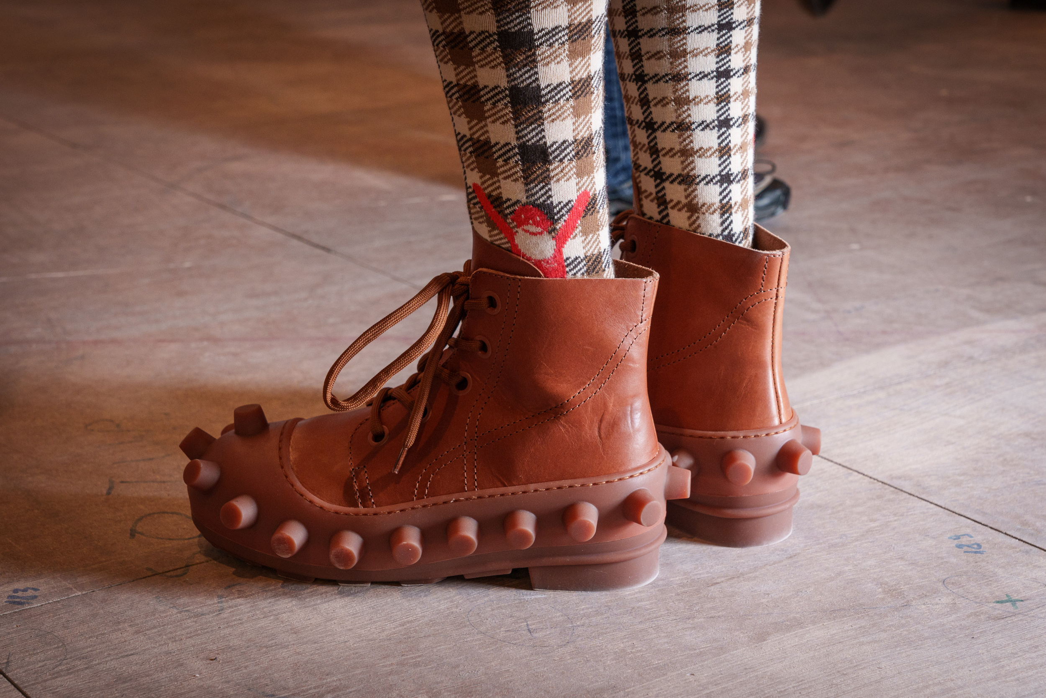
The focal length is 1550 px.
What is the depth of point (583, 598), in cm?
97.0
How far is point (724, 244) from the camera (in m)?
0.985
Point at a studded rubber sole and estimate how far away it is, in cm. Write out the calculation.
Position in the image: (449, 527)
Endpoints: (198, 527), (662, 531)
Size in the image = sqrt((662 - 198)**2 + (531 - 527)**2) = 464 px
Real size ~ 29.0 cm
Depth = focal length * real size / size in the image = 1550 * 29.0 / 464 = 96.9 cm
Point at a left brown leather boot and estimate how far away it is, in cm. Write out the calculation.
Position in the image: (462, 446)
Endpoints: (195, 521), (642, 395)
Size in the image = sqrt((642 - 195)**2 + (521 - 395)**2) = 464 px
Real size ~ 28.9 cm
Depth = focal length * real size / size in the image = 1550 * 28.9 / 464 = 96.5 cm
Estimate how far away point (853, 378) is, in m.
1.322
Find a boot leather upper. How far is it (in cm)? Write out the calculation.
Position in the image: (509, 397)
Endpoints: (312, 491), (647, 325)
Size in the image = sqrt((647 - 312)**2 + (491 - 325)**2) = 374 px
Real size ~ 22.9 cm
Depth = focal length * real size / size in the image = 1550 * 22.9 / 374 = 94.9 cm
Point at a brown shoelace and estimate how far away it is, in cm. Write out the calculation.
Position in the image: (415, 351)
Endpoints: (371, 439), (470, 261)
Size in the image = sqrt((470 - 371)**2 + (439 - 261)**2) = 204 px
Real size ~ 12.7 cm
Depth = focal length * real size / size in the image = 1550 * 12.7 / 204 = 96.5 cm
